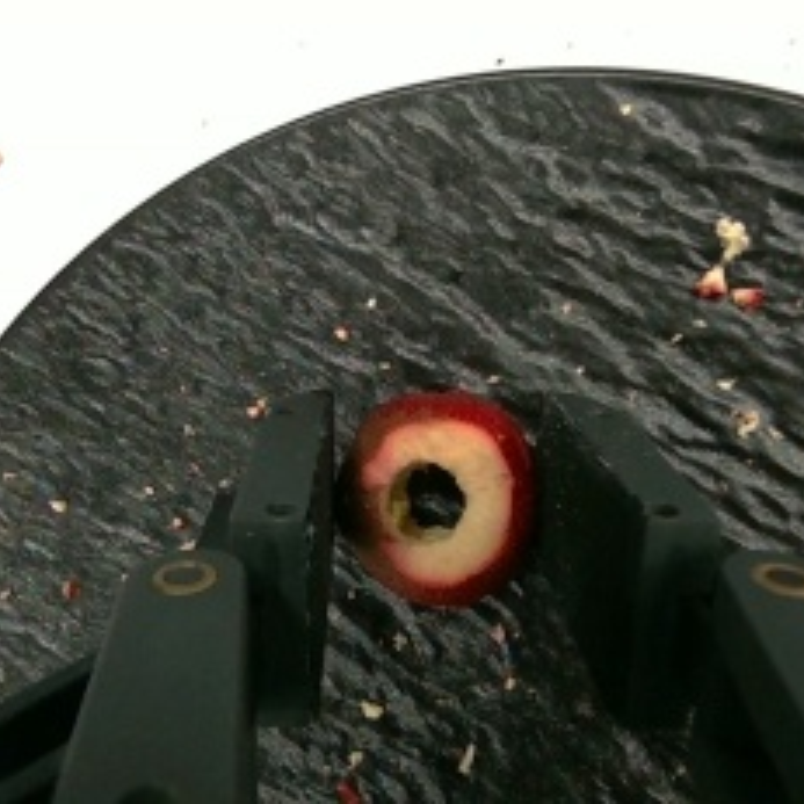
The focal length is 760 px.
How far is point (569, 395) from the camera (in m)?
0.112
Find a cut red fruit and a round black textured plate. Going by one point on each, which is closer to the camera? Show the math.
Cut red fruit: pixel (436, 478), depth ~ 8.8 cm
Round black textured plate: pixel (468, 221), depth ~ 11.3 cm
Compare the depths: 8.8 < 11.3
Answer: cut red fruit
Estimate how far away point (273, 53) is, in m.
0.145
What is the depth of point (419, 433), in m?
0.084
